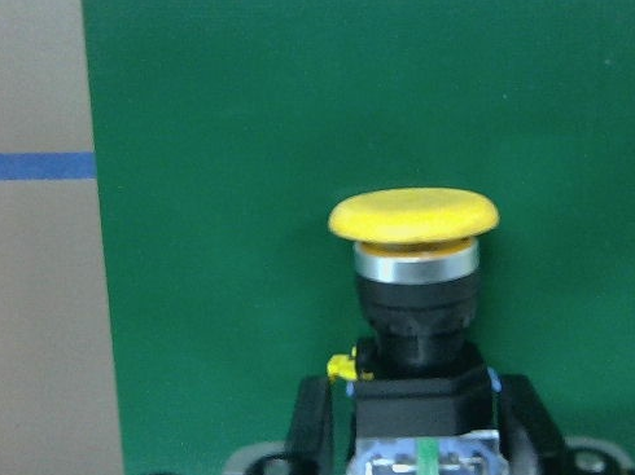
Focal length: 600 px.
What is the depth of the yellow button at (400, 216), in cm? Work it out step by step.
Real size ≈ 3.9 cm
Edge pixels: (331, 216), (498, 216)
Size in pixels = 498 - 331 = 167 px
Distance from the camera = focal length × real size / size in pixels = 600 × 3.9 / 167 = 14.0 cm
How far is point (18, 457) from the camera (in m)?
0.24
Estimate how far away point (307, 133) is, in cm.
15.3
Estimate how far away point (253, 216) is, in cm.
15.5
